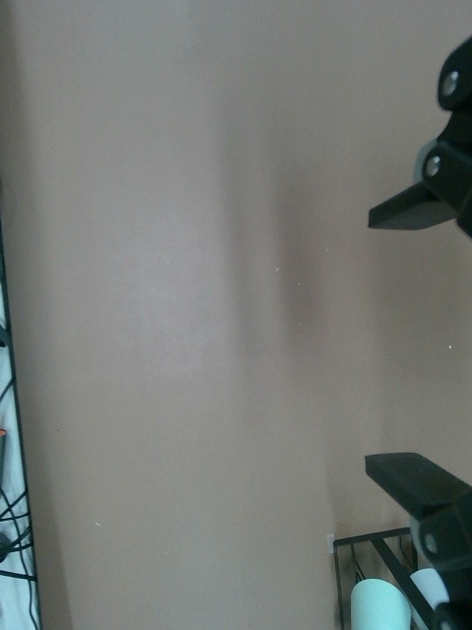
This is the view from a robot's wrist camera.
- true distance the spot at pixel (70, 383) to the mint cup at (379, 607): 503 millimetres.
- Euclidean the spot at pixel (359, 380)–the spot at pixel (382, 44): 491 millimetres.
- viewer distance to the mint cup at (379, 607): 484 millimetres.
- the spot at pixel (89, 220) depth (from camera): 518 millimetres.
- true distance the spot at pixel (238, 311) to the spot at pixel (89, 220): 240 millimetres.
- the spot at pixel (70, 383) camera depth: 530 millimetres.
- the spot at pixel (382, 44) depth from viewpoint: 545 millimetres.
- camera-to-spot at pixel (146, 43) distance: 511 millimetres.
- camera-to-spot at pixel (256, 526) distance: 574 millimetres.
